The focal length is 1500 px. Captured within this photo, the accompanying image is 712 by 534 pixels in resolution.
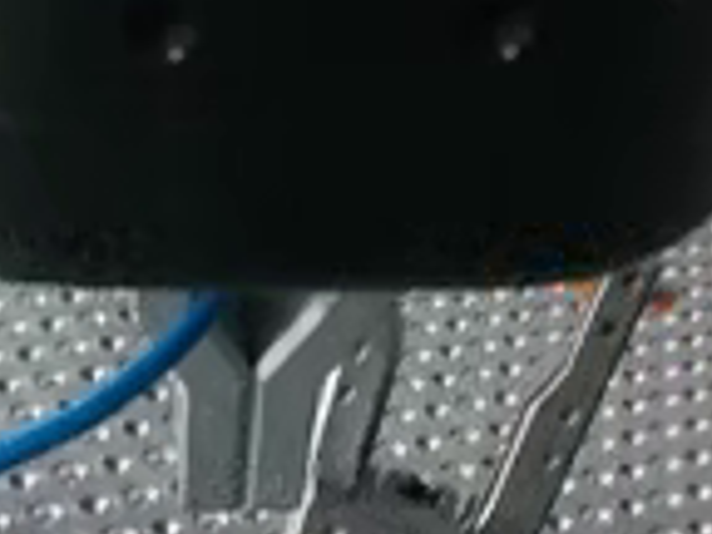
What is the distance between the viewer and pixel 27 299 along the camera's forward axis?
18.38 inches

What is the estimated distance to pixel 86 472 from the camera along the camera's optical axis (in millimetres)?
395

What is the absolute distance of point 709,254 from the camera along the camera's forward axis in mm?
637

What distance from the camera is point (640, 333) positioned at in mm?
557

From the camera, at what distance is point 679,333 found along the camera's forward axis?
0.565m

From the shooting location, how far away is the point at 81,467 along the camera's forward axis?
39.7 centimetres

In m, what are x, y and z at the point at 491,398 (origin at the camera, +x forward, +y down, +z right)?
(0.488, 0.042, 0.043)

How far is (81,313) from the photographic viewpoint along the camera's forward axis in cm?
46.8

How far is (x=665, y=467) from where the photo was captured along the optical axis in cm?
47.9

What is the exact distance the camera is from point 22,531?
36.6 cm
